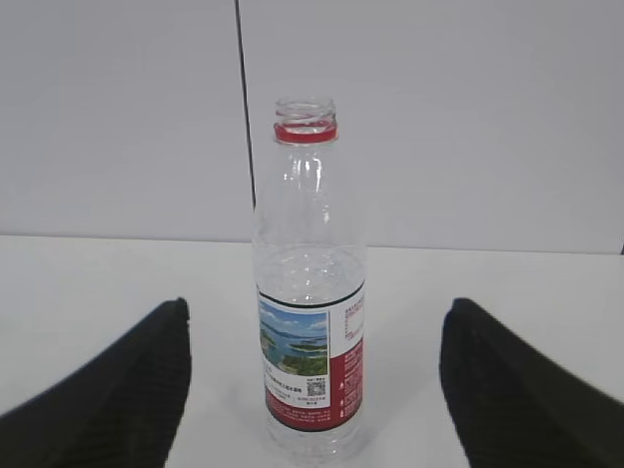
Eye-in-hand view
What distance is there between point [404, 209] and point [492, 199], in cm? They're about 9.0 centimetres apart.
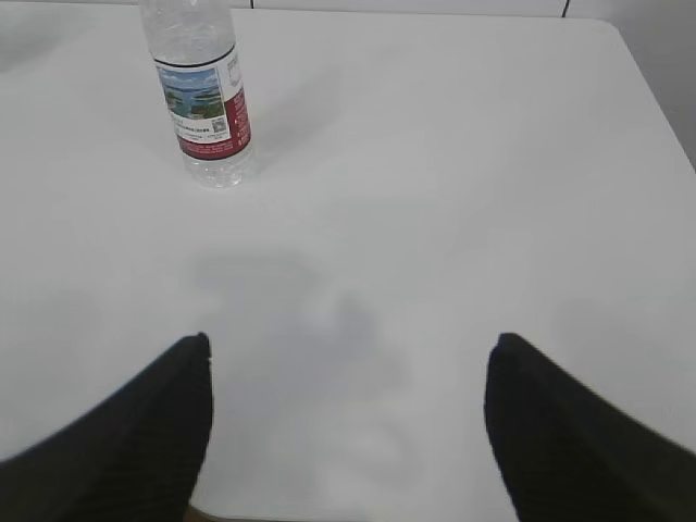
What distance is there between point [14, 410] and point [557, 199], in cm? They're about 44.7 centimetres apart.
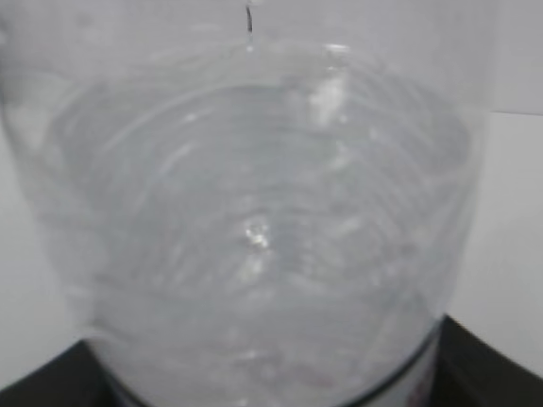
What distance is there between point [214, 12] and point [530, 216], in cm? They're about 30.7 centimetres apart.
